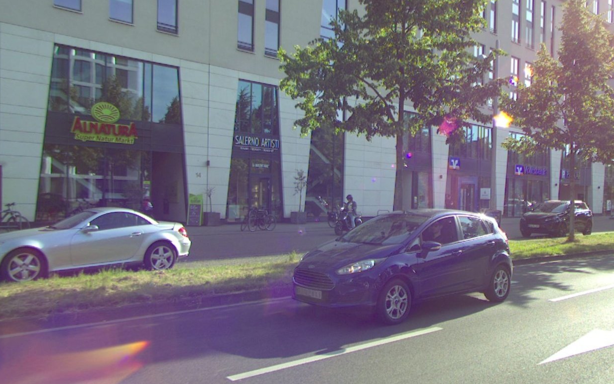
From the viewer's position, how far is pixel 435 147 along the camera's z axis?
3333cm

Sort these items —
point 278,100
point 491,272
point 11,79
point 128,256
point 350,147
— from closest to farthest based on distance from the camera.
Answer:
point 491,272 < point 128,256 < point 11,79 < point 278,100 < point 350,147

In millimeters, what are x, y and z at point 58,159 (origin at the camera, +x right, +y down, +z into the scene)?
(-10970, -1386, 22422)

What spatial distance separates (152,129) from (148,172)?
1.80m

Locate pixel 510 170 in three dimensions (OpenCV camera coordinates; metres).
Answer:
(16.58, -1.65, 39.42)

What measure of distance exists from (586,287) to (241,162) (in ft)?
78.9

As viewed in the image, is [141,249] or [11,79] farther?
[11,79]

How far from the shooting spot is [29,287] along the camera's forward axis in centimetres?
756

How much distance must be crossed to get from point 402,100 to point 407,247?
6.47m

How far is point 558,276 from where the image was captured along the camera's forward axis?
1026cm

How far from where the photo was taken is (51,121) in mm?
19518

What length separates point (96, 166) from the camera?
76.8 feet

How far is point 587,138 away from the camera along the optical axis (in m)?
17.9

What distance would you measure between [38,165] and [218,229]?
338 inches

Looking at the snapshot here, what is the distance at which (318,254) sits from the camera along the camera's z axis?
274 inches

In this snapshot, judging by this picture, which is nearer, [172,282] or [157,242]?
[172,282]

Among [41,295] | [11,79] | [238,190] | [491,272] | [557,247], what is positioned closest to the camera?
[41,295]

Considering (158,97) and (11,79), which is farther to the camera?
(158,97)

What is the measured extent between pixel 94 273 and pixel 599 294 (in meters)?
8.70

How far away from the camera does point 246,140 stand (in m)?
24.6

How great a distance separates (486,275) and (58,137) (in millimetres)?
17653

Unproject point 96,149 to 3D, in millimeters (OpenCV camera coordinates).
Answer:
(-9752, -1911, 23434)

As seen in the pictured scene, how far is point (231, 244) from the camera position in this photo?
51.8 feet
